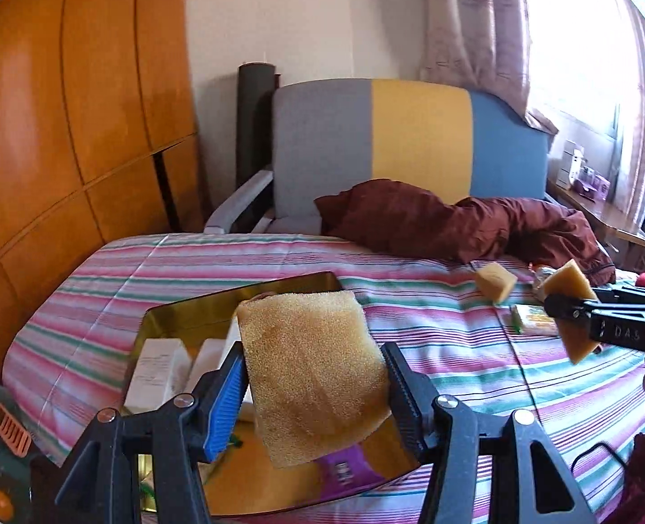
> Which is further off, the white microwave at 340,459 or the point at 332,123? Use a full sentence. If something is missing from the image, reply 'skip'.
skip
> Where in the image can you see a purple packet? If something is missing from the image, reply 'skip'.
343,468
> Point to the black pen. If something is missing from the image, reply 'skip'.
skip
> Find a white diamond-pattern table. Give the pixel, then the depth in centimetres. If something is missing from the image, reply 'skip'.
skip
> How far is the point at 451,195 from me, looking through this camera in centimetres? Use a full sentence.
The z-distance from the camera to the point at 451,195 is 90.2 cm.
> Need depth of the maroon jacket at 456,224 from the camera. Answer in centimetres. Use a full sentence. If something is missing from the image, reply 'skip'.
Looking through the camera, the maroon jacket at 456,224 is about 40.0 cm away.
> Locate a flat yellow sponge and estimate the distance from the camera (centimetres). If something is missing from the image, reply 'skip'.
307,364, 9.9 cm
